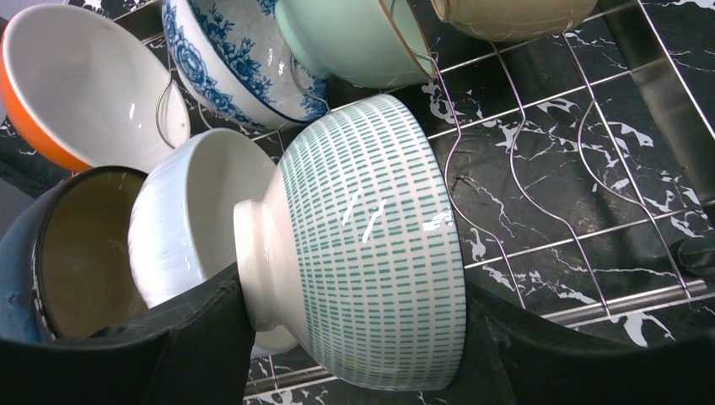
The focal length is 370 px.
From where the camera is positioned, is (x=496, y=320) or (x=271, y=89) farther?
(x=271, y=89)

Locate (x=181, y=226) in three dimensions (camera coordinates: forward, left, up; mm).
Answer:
(145, 68, -8)

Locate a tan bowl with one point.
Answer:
(514,13)

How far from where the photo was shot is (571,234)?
24.1cm

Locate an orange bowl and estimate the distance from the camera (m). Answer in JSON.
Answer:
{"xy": [84, 84], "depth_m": 0.254}

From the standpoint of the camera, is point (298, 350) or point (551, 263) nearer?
point (551, 263)

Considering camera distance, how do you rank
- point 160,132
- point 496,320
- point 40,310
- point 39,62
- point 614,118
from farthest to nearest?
1. point 160,132
2. point 614,118
3. point 39,62
4. point 40,310
5. point 496,320

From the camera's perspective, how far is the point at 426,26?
0.29 m

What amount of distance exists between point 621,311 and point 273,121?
0.801 feet

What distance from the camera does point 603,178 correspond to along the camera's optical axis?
242 millimetres

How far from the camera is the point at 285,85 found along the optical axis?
26.7cm

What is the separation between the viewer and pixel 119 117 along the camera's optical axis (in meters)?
0.27

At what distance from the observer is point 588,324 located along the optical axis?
0.757 feet

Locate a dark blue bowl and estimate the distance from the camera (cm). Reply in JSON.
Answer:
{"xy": [76, 253], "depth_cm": 17.4}

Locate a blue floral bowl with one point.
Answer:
[228,59]

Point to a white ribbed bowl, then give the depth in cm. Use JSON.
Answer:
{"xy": [185, 211], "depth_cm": 14.8}

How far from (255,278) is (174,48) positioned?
0.470 feet

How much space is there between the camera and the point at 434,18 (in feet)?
0.95

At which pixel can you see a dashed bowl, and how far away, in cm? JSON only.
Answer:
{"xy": [371, 245], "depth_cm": 9.4}

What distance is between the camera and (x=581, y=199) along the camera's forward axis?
9.58 inches

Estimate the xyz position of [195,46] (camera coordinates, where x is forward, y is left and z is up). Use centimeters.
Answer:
(17.2, 7.4, 7.6)

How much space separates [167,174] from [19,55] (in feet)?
0.42

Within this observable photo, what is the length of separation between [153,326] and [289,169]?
0.06m
